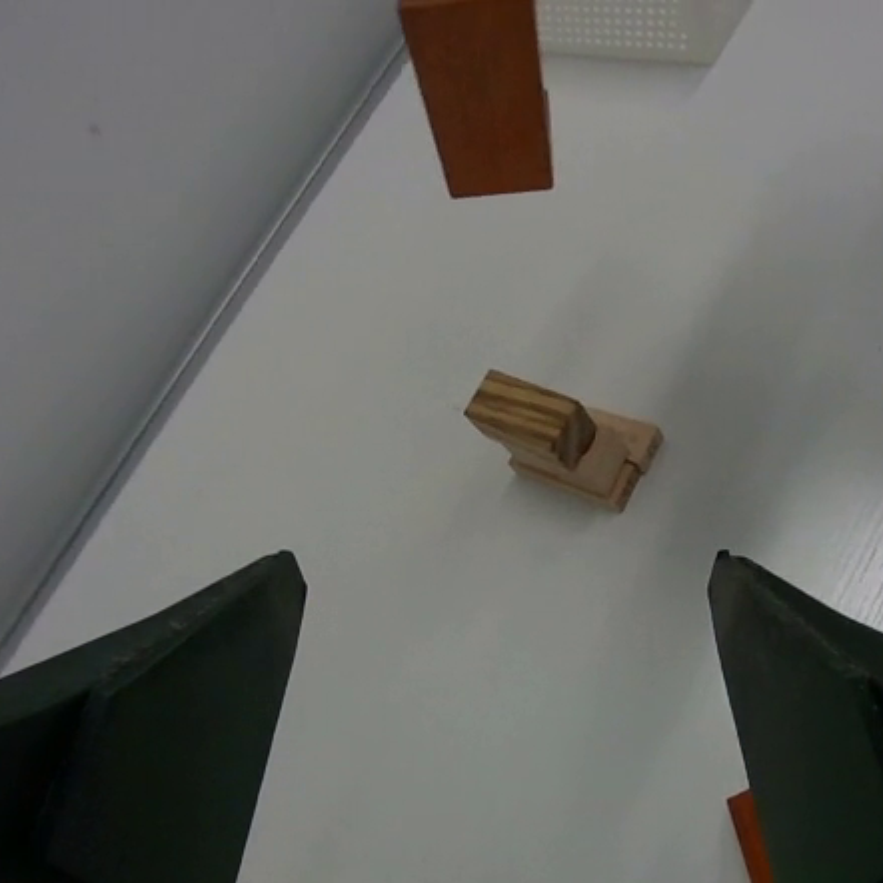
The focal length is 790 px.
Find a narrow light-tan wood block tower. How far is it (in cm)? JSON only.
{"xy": [594, 454], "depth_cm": 41.2}
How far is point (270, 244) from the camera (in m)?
0.675
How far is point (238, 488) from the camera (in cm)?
56.4
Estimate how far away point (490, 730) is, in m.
0.414
